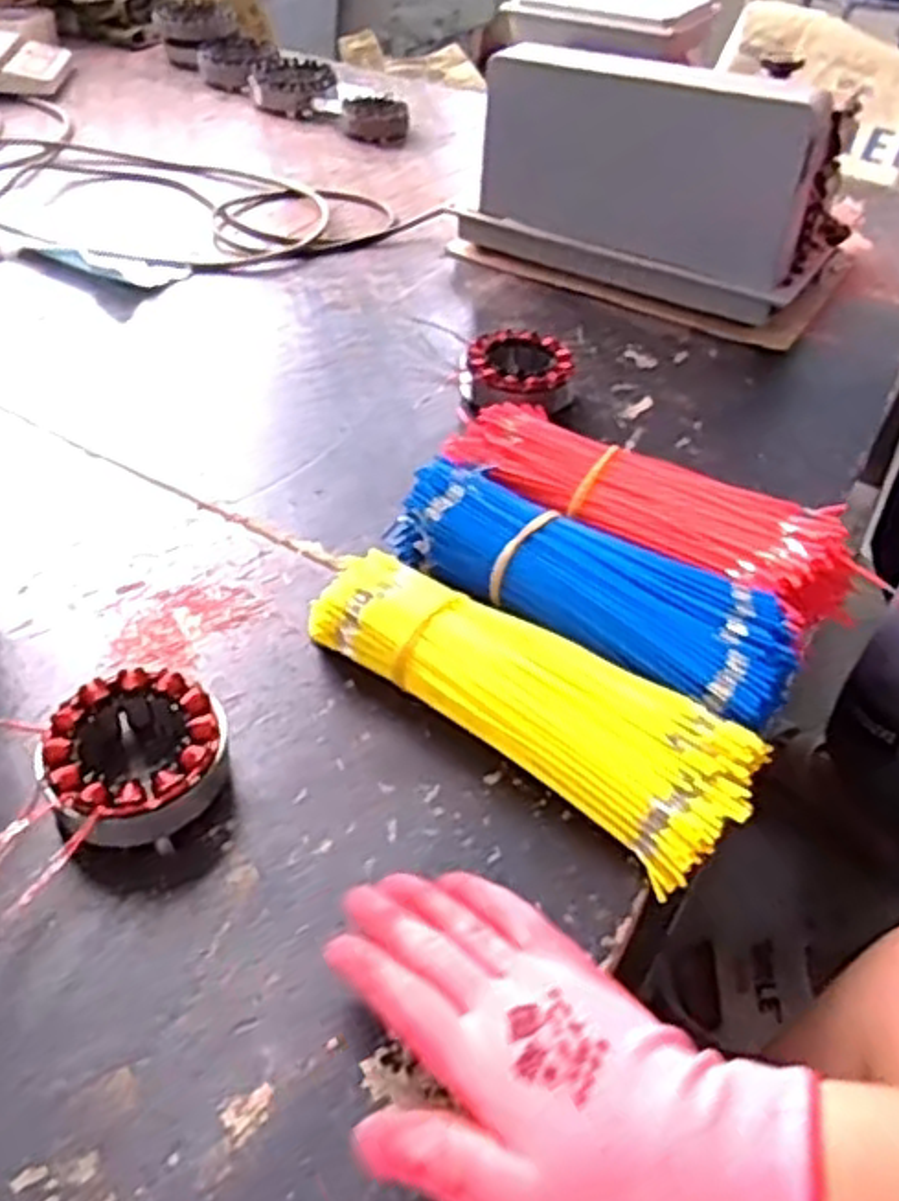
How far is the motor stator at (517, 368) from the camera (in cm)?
80.6
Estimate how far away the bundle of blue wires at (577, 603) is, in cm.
60.1
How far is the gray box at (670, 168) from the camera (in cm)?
93.3
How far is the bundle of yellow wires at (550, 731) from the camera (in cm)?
54.7
